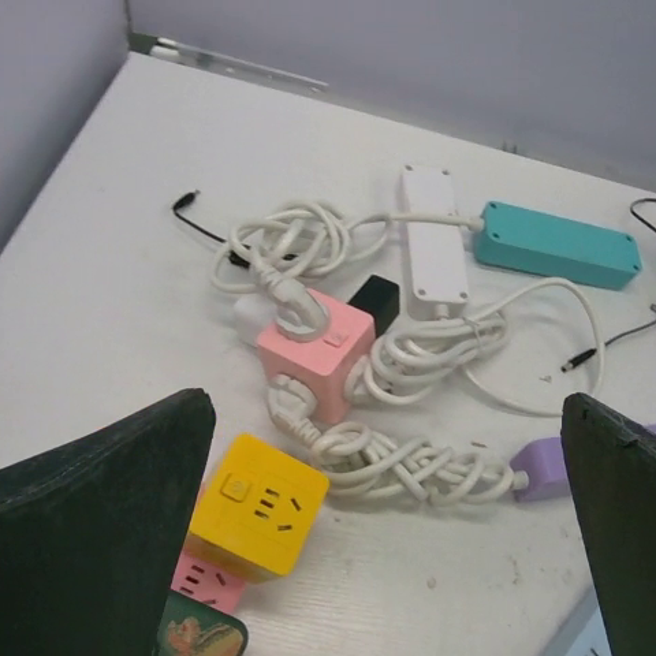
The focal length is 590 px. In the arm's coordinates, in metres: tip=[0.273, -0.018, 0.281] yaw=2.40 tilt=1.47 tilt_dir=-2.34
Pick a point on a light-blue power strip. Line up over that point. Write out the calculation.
Light-blue power strip: pixel (580, 627)
Spot straight below the gripper: (297, 593)
Error right in the image: about 0.194 m
Error up in the image: about -0.013 m
Image right, in the arm's axes = (cos(yaw), sin(yaw)) = (cos(2.40), sin(2.40)) = (-0.737, 0.675)
Image up, in the arm's axes = (-sin(yaw), cos(yaw)) = (-0.675, -0.737)
Move = error right * image right + error up * image up = 0.194 * (-0.737, 0.675) + (-0.013) * (-0.675, -0.737) = (-0.134, 0.141) m
Target = tip + move = (0.273, -0.018) + (-0.134, 0.141) = (0.139, 0.123) m
Length of the move = sqrt((-0.134)^2 + 0.141^2) = 0.195 m
Lined up to begin with (within 0.02 m)? 0.195 >= 0.02, so no
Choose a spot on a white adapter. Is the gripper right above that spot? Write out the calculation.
White adapter: pixel (435, 245)
Spot straight below the gripper: (297, 593)
Error right in the image: about 0.087 m
Error up in the image: about 0.282 m
Image right, in the arm's axes = (cos(yaw), sin(yaw)) = (cos(2.40), sin(2.40)) = (-0.737, 0.675)
Image up, in the arm's axes = (-sin(yaw), cos(yaw)) = (-0.675, -0.737)
Move = error right * image right + error up * image up = 0.087 * (-0.737, 0.675) + 0.282 * (-0.675, -0.737) = (-0.254, -0.149) m
Target = tip + move = (0.273, -0.018) + (-0.254, -0.149) = (0.019, -0.167) m
Length of the move = sqrt((-0.254)^2 + (-0.149)^2) = 0.294 m
Lined up (within 0.02 m)? 0.294 >= 0.02, so no
